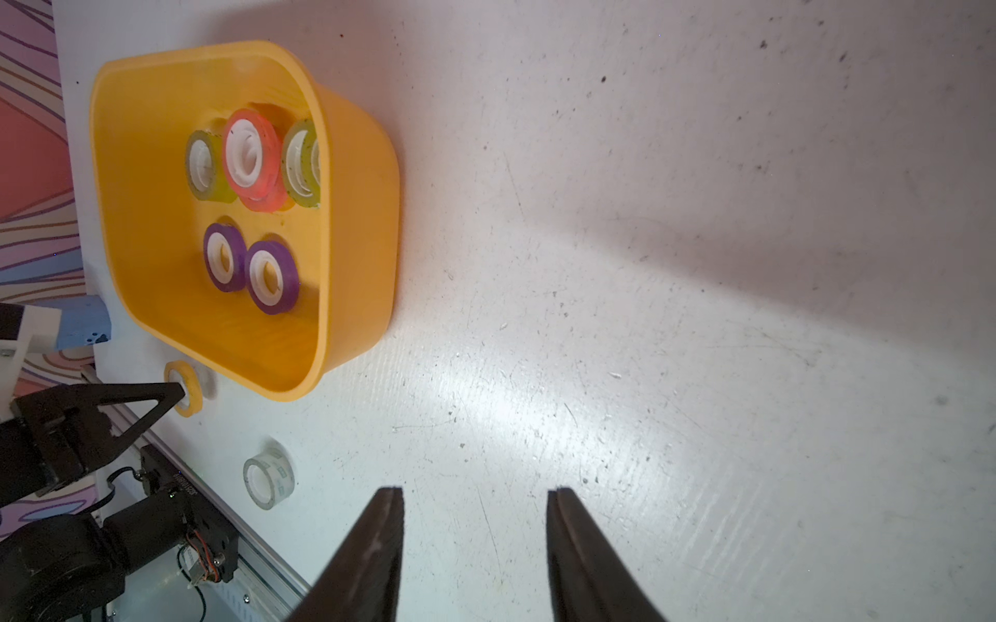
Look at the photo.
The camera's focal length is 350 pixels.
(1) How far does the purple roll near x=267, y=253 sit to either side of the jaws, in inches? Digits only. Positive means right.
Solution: -6.6
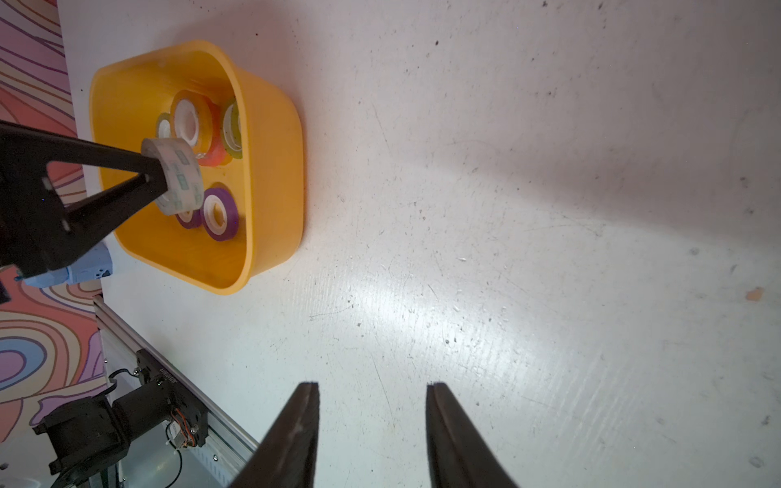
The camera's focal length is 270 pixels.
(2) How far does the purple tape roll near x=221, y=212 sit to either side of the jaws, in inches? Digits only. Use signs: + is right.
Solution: -6.9
